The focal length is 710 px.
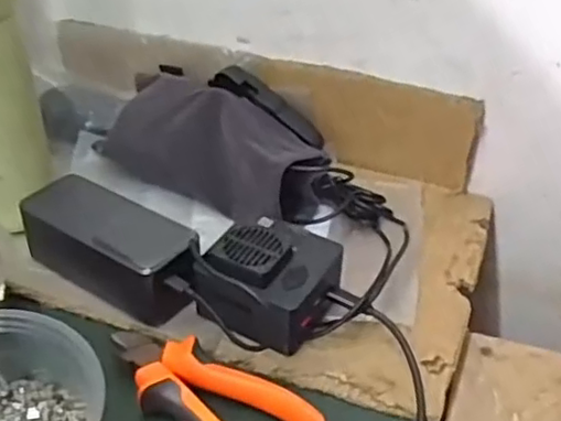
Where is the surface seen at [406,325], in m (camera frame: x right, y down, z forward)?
(0.083, 0.076, 0.468)

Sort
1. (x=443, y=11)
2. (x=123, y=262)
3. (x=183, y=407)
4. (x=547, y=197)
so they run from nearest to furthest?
(x=183, y=407) < (x=123, y=262) < (x=443, y=11) < (x=547, y=197)

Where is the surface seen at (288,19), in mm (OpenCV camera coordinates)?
(6, -152, 562)

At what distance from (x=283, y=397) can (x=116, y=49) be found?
36.0cm

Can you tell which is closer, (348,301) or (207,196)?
(348,301)

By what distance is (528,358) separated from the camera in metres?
0.483

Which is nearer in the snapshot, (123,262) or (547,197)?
(123,262)

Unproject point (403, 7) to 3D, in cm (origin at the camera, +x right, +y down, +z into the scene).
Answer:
(9.1, -15.0, 52.1)

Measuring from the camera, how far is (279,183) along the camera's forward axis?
504 millimetres

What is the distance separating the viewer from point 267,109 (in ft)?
1.819

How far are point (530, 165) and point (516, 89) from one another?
0.070m

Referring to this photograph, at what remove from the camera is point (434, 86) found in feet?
1.800

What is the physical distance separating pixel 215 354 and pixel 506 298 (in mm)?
314

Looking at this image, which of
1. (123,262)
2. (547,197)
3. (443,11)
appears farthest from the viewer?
(547,197)

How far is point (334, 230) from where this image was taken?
0.545m

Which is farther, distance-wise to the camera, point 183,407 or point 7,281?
point 7,281

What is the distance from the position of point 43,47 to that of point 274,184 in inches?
11.49

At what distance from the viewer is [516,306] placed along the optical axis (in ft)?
2.106

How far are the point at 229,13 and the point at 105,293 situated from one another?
257 mm

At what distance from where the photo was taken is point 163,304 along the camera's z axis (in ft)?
1.461

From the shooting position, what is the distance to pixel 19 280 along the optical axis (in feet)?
1.547

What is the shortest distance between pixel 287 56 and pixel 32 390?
0.325 m

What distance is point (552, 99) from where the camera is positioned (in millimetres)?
520
